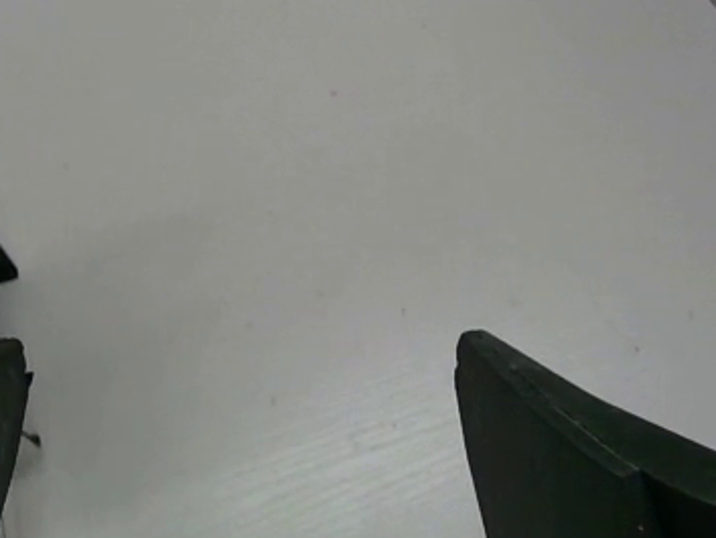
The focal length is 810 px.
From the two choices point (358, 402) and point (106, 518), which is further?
point (358, 402)

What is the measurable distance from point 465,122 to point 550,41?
0.09 meters

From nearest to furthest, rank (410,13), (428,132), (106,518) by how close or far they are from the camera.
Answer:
(106,518)
(428,132)
(410,13)

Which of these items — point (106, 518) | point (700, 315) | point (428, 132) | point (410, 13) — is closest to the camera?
point (106, 518)

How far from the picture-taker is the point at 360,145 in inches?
19.37

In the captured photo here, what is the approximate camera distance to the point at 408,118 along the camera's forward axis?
50.2 centimetres

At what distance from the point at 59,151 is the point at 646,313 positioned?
1.161ft

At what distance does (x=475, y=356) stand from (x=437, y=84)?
40.2cm

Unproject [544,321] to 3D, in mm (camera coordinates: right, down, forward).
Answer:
(99, 28, 447)

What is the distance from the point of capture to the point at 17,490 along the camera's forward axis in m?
0.39

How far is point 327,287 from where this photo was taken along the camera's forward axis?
449 millimetres

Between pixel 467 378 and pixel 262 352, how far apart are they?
296mm

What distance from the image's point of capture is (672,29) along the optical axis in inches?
21.42

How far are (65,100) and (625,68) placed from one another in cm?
35.9

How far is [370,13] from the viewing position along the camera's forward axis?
0.54 metres

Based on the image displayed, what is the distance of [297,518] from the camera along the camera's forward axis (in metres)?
0.39

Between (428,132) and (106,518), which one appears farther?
(428,132)

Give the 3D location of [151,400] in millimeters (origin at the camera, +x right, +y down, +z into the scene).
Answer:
(-109, 69, 414)

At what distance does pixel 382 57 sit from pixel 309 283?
16.8cm

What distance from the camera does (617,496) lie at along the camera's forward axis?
0.08 m

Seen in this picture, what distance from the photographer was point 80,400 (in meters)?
0.41

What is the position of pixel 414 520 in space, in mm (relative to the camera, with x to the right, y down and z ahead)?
(27, 122, 396)

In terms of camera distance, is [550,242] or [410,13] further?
[410,13]
